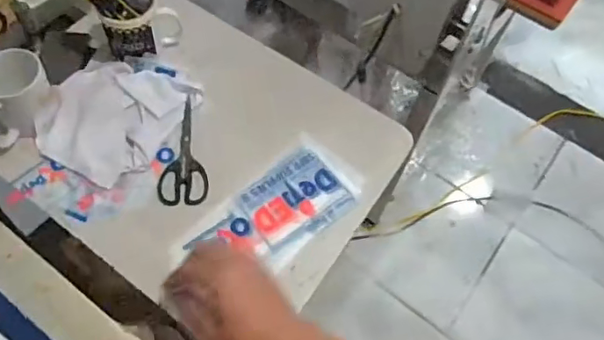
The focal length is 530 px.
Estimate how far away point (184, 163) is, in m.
0.72
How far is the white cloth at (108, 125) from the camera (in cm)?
73.8
